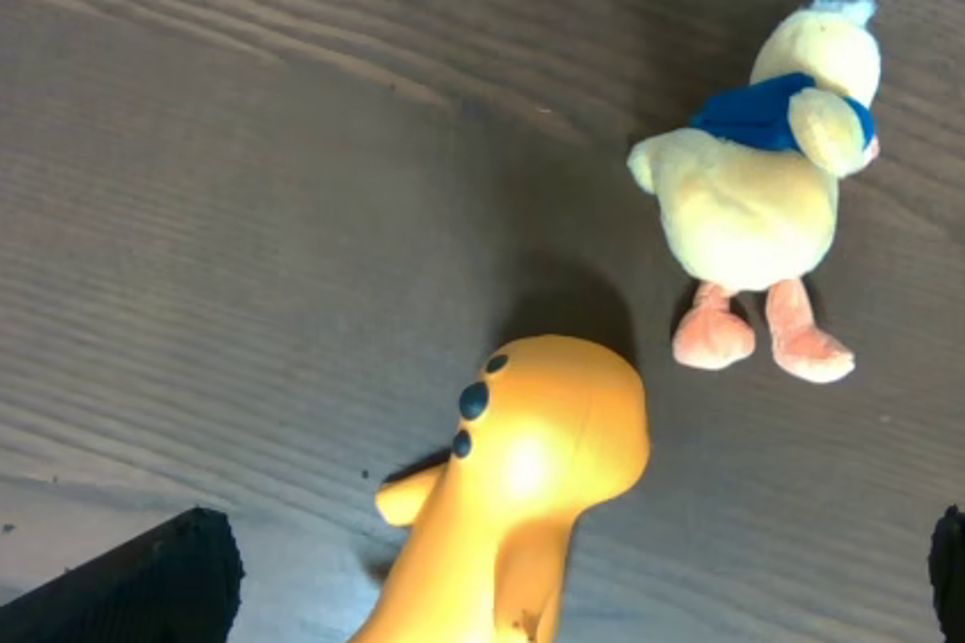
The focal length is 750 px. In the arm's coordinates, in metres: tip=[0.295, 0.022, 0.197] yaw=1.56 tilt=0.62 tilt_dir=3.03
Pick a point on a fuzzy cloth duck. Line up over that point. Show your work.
Fuzzy cloth duck: pixel (742, 172)
Spot straight below the gripper: (540, 465)
Offset right in the image ≈ 0.067 m
Offset up in the image ≈ 0.099 m
Image right, in the arm's axes = (cos(yaw), sin(yaw)) = (cos(1.56), sin(1.56)) = (0.011, 1.000)
Image up, in the arm's axes = (-sin(yaw), cos(yaw)) = (-1.000, 0.011)
Move = offset right · image right + offset up · image up = 0.067 · (0.011, 1.000) + 0.099 · (-1.000, 0.011) = (-0.098, 0.068) m
Goal = tip + move = (0.295, 0.022) + (-0.098, 0.068) = (0.197, 0.090) m
Length of the move = √((-0.098)² + 0.068²) = 0.119 m
Lined up already (within 0.02 m)? 0.119 ≥ 0.02, so no
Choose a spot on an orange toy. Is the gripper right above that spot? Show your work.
Orange toy: pixel (451, 641)
Spot straight below the gripper: (540, 465)
Offset right in the image ≈ -0.025 m
Offset up in the image ≈ -0.050 m
Image right, in the arm's axes = (cos(yaw), sin(yaw)) = (cos(1.56), sin(1.56)) = (0.011, 1.000)
Image up, in the arm's axes = (-sin(yaw), cos(yaw)) = (-1.000, 0.011)
Move = offset right · image right + offset up · image up = -0.025 · (0.011, 1.000) + (-0.050) · (-1.000, 0.011) = (0.050, -0.026) m
Goal = tip + move = (0.295, 0.022) + (0.050, -0.026) = (0.345, -0.004) m
Length of the move = √(0.050² + (-0.026)²) = 0.056 m
Lined up (within 0.02 m)? 0.056 ≥ 0.02, so no
